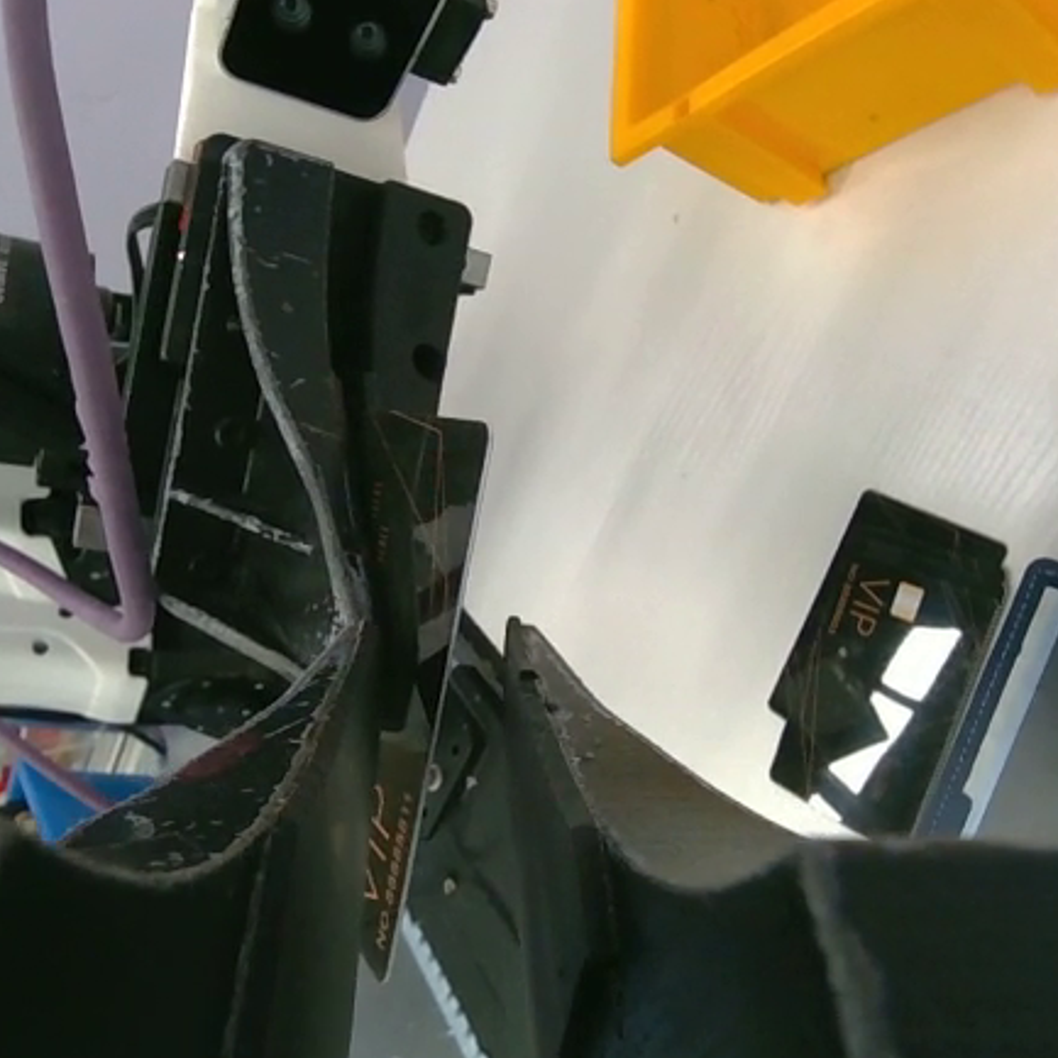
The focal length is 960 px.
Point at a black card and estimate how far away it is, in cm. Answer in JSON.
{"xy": [893, 641], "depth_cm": 30.6}
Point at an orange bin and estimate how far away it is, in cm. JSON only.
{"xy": [785, 45], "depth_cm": 28.5}
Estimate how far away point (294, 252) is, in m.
0.195
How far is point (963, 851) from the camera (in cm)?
3.4
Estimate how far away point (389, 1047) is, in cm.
48.1
